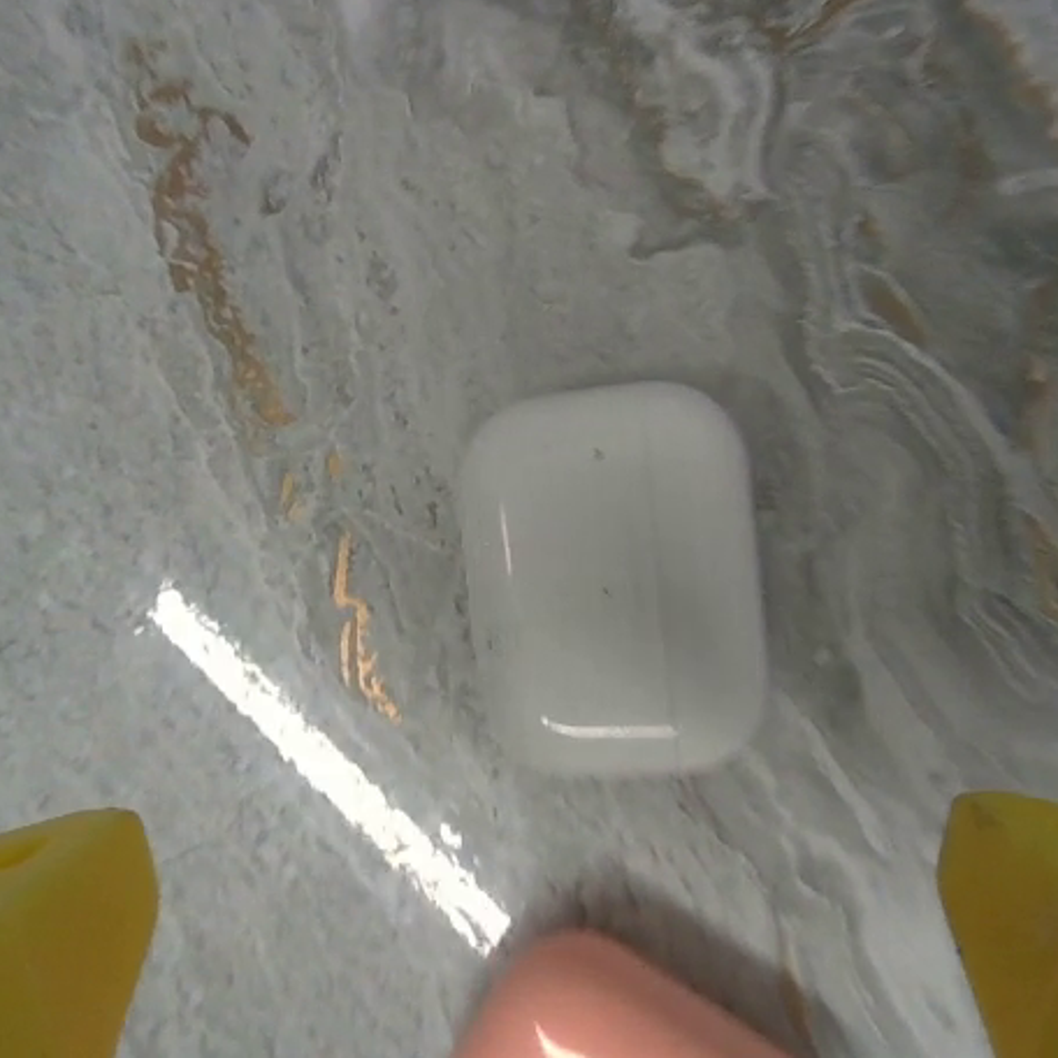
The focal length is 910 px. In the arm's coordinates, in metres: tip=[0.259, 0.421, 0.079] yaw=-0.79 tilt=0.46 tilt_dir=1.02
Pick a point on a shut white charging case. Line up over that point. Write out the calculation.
Shut white charging case: pixel (609, 578)
Spot straight below the gripper: (578, 738)
Error right in the picture: about 0.004 m
Error up in the picture: about 0.024 m
Picture right, in the arm's axes = (cos(yaw), sin(yaw)) = (cos(-0.79), sin(-0.79)) = (0.704, -0.710)
Picture up, in the arm's axes = (-sin(yaw), cos(yaw)) = (0.710, 0.704)
Move = error right * picture right + error up * picture up = 0.004 * (0.704, -0.710) + 0.024 * (0.710, 0.704) = (0.020, 0.014) m
New position = tip + move = (0.259, 0.421) + (0.020, 0.014) = (0.279, 0.435) m
Distance to move = sqrt(0.020^2 + 0.014^2) = 0.024 m
Lined up already (within 0.02 m)? 0.024 >= 0.02, so no
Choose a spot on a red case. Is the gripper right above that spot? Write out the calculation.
Red case: pixel (592, 1001)
Spot straight below the gripper: (578, 738)
Error right in the picture: about 0.001 m
Error up in the picture: about -0.042 m
Picture right, in the arm's axes = (cos(yaw), sin(yaw)) = (cos(-0.79), sin(-0.79)) = (0.704, -0.710)
Picture up, in the arm's axes = (-sin(yaw), cos(yaw)) = (0.710, 0.704)
Move = error right * picture right + error up * picture up = 0.001 * (0.704, -0.710) + (-0.042) * (0.710, 0.704) = (-0.029, -0.030) m
New position = tip + move = (0.259, 0.421) + (-0.029, -0.030) = (0.230, 0.391) m
Distance to move = sqrt((-0.029)^2 + (-0.030)^2) = 0.042 m
Lined up (within 0.02 m)? 0.042 >= 0.02, so no
